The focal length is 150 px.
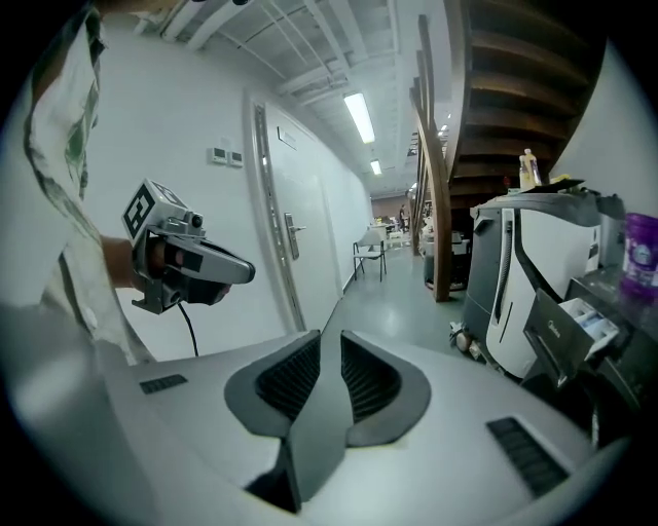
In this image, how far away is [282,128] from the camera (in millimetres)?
1039

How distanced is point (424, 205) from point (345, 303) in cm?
190.3

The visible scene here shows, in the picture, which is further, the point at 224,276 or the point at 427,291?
the point at 427,291

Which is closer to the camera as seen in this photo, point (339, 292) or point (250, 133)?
point (250, 133)

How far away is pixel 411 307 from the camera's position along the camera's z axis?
1617 mm

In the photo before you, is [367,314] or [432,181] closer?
[432,181]

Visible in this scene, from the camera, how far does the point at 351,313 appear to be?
175.7 cm

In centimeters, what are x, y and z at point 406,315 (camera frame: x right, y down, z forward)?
(80.2, 60.6, 150.4)

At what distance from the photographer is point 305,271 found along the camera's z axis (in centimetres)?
130.8

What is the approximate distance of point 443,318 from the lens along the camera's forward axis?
1.288 meters

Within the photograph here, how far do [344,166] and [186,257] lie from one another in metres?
3.104

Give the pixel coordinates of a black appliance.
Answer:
(576, 330)

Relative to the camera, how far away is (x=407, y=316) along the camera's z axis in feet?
4.869

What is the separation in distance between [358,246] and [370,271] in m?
0.623

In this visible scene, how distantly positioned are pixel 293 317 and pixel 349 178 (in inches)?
108.34

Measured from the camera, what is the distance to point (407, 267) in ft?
9.068

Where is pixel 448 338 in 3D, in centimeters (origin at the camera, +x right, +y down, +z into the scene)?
(99.7, 67.6, 104.9)

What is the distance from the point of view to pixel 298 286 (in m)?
1.193
